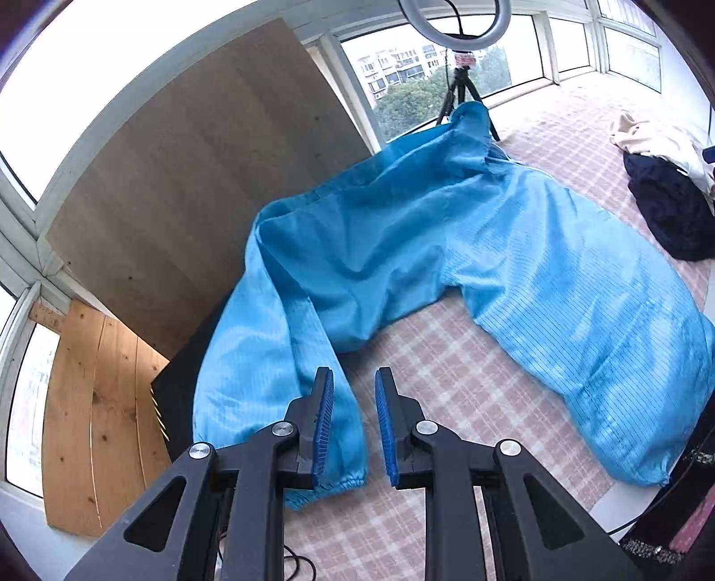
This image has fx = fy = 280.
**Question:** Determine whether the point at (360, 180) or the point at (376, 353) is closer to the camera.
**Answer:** The point at (376, 353)

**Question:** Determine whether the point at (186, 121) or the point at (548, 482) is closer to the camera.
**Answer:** The point at (548, 482)

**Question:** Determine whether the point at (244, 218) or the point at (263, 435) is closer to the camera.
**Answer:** The point at (263, 435)

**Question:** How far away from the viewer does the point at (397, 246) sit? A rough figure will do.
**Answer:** 17 in

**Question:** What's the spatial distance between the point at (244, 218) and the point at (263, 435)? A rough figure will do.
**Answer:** 17 in

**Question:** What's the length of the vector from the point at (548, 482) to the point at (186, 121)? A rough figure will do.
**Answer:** 20 in

